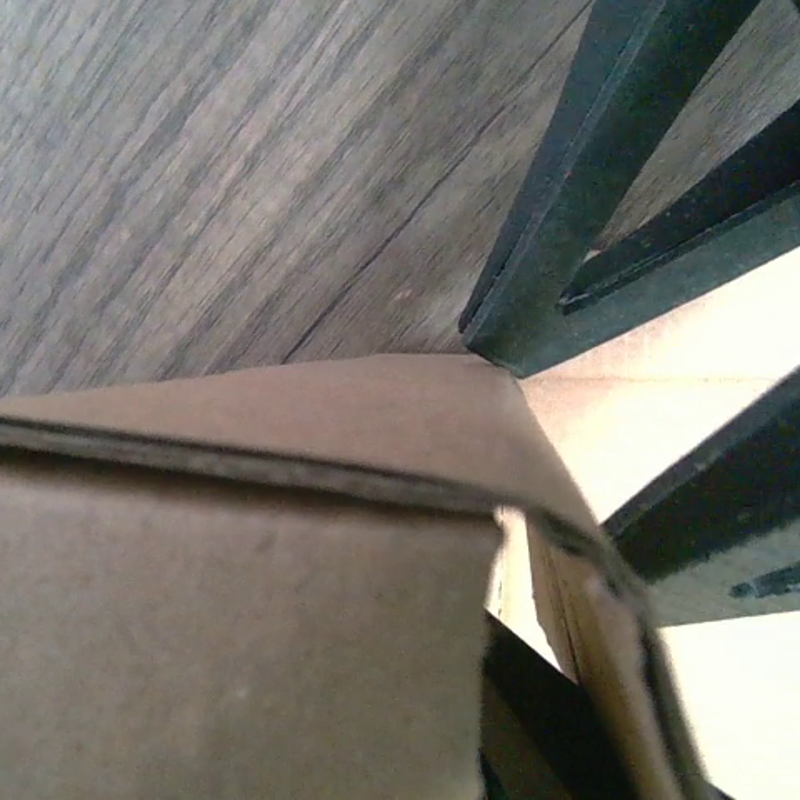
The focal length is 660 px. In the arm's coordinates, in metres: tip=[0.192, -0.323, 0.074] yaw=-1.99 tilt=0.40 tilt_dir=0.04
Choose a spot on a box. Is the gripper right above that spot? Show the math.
Box: pixel (207, 587)
Going straight down, the gripper lands at: (360, 524)
Offset right in the picture ≈ 0.001 m
Offset up in the picture ≈ 0.025 m, after correcting for the viewing angle (in raw pixels, the point is below the landing spot)
Picture right, in the arm's axes = (cos(yaw), sin(yaw)) = (cos(-1.99), sin(-1.99)) = (-0.407, -0.913)
Picture up, in the arm's axes = (-sin(yaw), cos(yaw)) = (0.913, -0.407)
Move = offset right × picture right + offset up × picture up = 0.001 × (-0.407, -0.913) + 0.025 × (0.913, -0.407) = (0.022, -0.011) m
New position = tip + move = (0.192, -0.323) + (0.022, -0.011) = (0.214, -0.334) m
Distance to move = √(0.022² + (-0.011)²) = 0.025 m
Lined up (within 0.02 m)? 0.025 ≥ 0.02, so no
